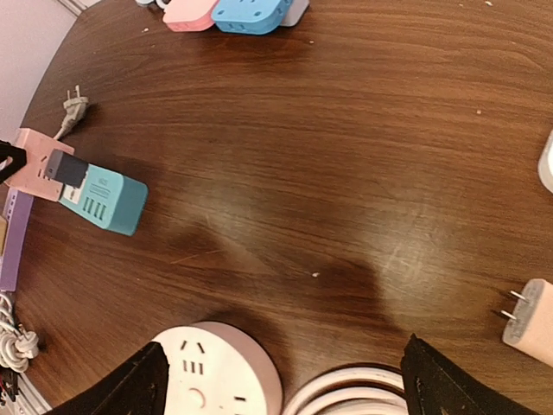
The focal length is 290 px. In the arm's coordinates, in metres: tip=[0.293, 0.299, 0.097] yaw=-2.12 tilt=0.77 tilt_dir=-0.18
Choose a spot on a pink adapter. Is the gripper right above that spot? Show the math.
Pink adapter: at (29, 181)
Where the gripper would land: (332, 329)
Offset right in the picture ≈ -0.257 m
Offset up in the picture ≈ 0.113 m
Picture right, in the arm's axes = (cos(yaw), sin(yaw)) = (cos(-2.12), sin(-2.12)) = (-0.522, -0.853)
Picture up, in the arm's axes = (-sin(yaw), cos(yaw)) = (0.853, -0.522)
Move = offset right × picture right + offset up × picture up = -0.257 × (-0.522, -0.853) + 0.113 × (0.853, -0.522) = (0.231, 0.160) m
Goal = tip + move = (0.293, 0.299) + (0.231, 0.160) = (0.524, 0.459) m
Length of the move = √(0.231² + 0.160²) = 0.281 m
Lined up (within 0.02 m)? 0.281 ≥ 0.02, so no
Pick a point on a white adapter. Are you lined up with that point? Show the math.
White adapter: at (221, 372)
Where the gripper would land: (332, 329)
Offset right in the picture ≈ -0.062 m
Offset up in the picture ≈ -0.026 m
Picture right, in the arm's axes = (cos(yaw), sin(yaw)) = (cos(-2.12), sin(-2.12)) = (-0.522, -0.853)
Picture up, in the arm's axes = (-sin(yaw), cos(yaw)) = (0.853, -0.522)
Move = offset right × picture right + offset up × picture up = -0.062 × (-0.522, -0.853) + (-0.026) × (0.853, -0.522) = (0.010, 0.066) m
Goal = tip + move = (0.293, 0.299) + (0.010, 0.066) = (0.303, 0.365) m
Length of the move = √(0.010² + 0.066²) = 0.067 m
Lined up (within 0.02 m)? 0.067 ≥ 0.02, so no
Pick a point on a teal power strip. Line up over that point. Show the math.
Teal power strip: at (110, 199)
Where the gripper would land: (332, 329)
Offset right in the picture ≈ -0.170 m
Offset up in the picture ≈ 0.095 m
Picture right, in the arm's axes = (cos(yaw), sin(yaw)) = (cos(-2.12), sin(-2.12)) = (-0.522, -0.853)
Picture up, in the arm's axes = (-sin(yaw), cos(yaw)) = (0.853, -0.522)
Move = offset right × picture right + offset up × picture up = -0.170 × (-0.522, -0.853) + 0.095 × (0.853, -0.522) = (0.170, 0.095) m
Goal = tip + move = (0.293, 0.299) + (0.170, 0.095) = (0.463, 0.394) m
Length of the move = √(0.170² + 0.095²) = 0.195 m
Lined up before the move (within 0.02 m)? 0.195 ≥ 0.02, so no
